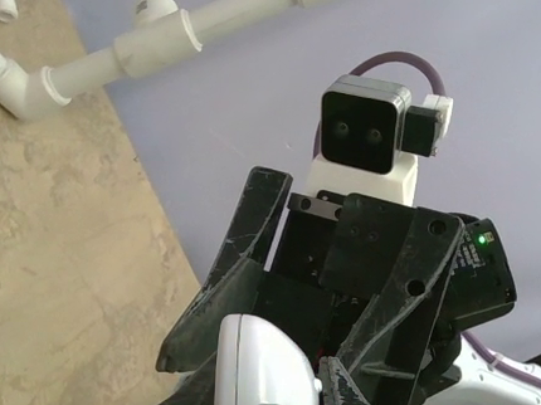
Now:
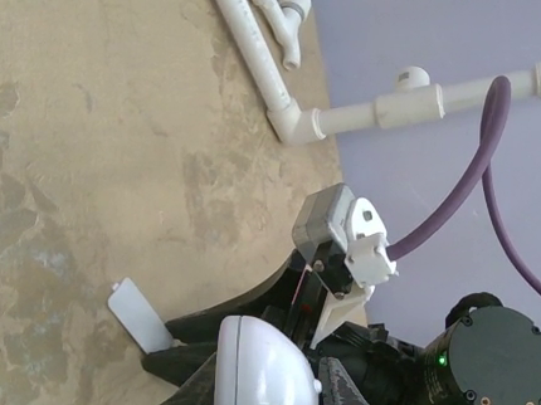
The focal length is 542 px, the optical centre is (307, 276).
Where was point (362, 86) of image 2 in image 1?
[124, 25]
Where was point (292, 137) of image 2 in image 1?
[27, 109]
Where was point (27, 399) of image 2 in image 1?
out of view
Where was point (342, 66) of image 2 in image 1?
[93, 4]
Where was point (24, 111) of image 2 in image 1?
out of view
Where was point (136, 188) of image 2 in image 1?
out of view
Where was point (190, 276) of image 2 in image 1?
out of view
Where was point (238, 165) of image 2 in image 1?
out of view
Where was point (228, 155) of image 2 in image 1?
out of view
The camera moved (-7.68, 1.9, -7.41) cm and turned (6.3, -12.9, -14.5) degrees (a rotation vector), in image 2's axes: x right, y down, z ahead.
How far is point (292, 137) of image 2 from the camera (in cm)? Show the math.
Same point in image 1: (27, 109)
Lens distortion: small
Without the rotation = (27, 109) rotated by (-6.3, 12.9, 14.5) degrees = (209, 139)
Parallax in x = 209 − 292 = -83 px
Pixels from centre = 209 − 307 = -98 px
Depth = (focal length × move right − pixels from centre × move ahead) ÷ parallax = (542 × (-7.68) − (-98) × (-7.41)) ÷ (-83) = (-4162.56 − 726.18) ÷ (-83) = -4888.74 ÷ (-83) = 58.9 cm
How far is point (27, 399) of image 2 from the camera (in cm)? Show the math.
Same point in image 1: out of view, so can't triangulate
Depth ≈ 27.8 cm
